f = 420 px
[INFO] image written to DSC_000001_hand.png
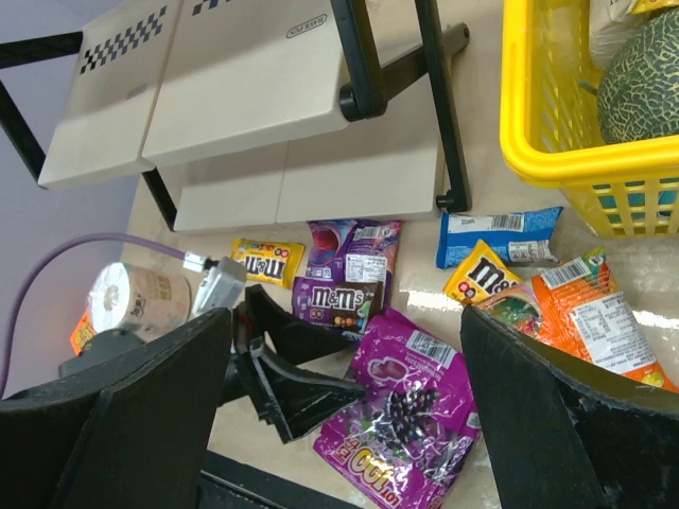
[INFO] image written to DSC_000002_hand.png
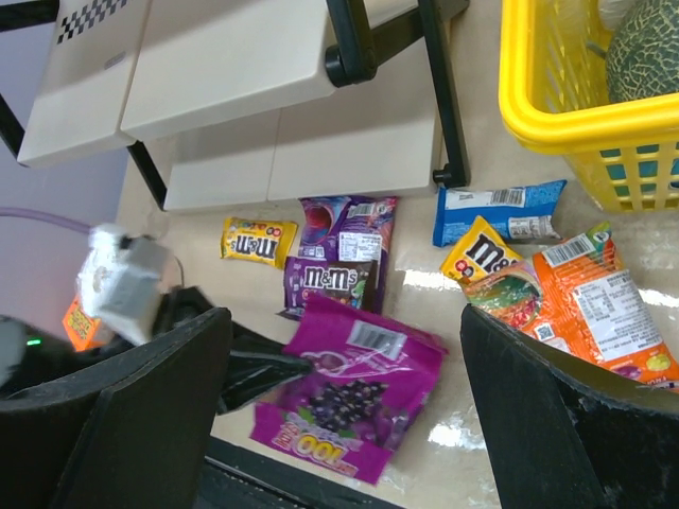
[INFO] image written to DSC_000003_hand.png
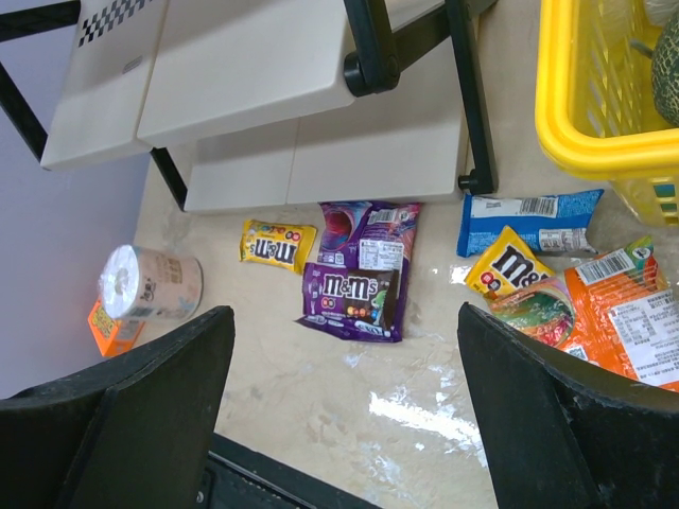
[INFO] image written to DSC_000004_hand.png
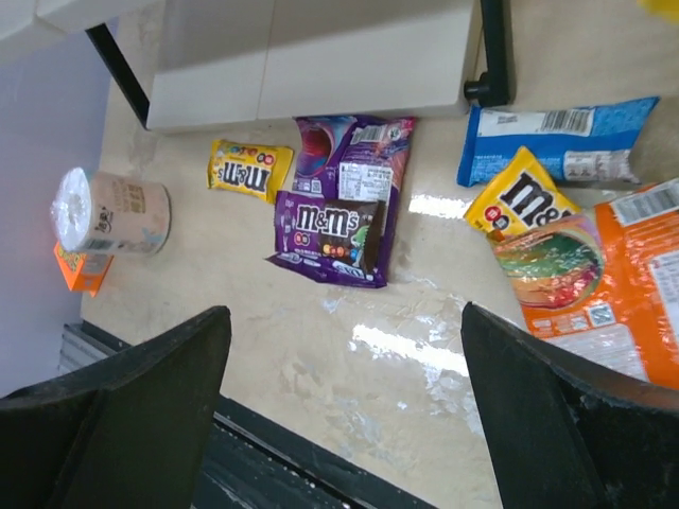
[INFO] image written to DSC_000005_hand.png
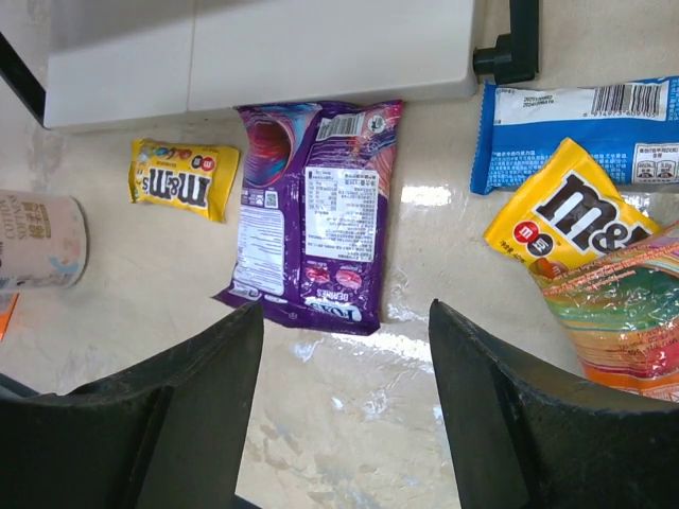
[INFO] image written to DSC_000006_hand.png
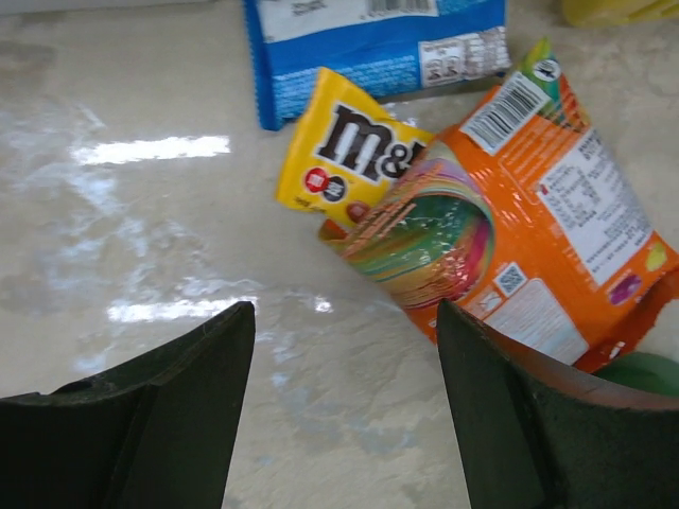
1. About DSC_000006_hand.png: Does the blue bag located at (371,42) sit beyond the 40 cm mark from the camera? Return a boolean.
false
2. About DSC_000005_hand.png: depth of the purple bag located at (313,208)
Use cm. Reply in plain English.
27.8 cm.
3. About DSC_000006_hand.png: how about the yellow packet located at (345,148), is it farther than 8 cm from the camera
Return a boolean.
true
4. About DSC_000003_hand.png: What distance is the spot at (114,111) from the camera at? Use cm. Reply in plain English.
Estimated at 41.9 cm.
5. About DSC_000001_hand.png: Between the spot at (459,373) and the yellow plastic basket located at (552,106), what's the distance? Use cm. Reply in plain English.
Best guess: 22.8 cm.
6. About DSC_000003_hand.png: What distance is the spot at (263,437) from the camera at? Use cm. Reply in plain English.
Its depth is about 53.5 cm.
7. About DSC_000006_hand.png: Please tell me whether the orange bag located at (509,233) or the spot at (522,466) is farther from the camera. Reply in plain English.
the orange bag located at (509,233)
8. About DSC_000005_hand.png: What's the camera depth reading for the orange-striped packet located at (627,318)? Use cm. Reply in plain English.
Roughly 17.3 cm.
